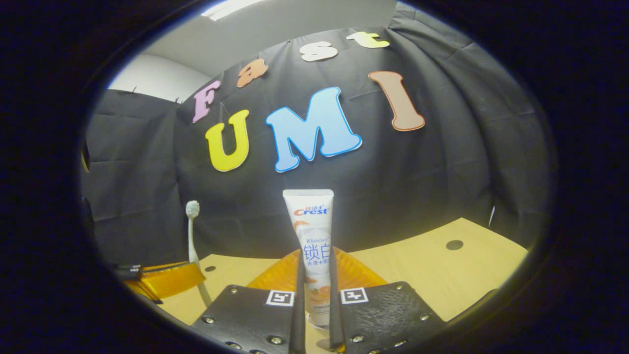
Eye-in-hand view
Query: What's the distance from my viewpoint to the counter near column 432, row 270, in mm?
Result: 234 mm or so.
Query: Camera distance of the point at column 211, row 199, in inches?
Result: Roughly 26.7 in.
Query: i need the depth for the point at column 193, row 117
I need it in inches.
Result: Looks like 28.3 in.
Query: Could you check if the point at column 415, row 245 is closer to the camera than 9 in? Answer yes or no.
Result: no
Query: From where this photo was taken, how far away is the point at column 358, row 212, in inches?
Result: Maybe 21.1 in.
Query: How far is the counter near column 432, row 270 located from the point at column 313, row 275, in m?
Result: Straight line: 0.336 m.
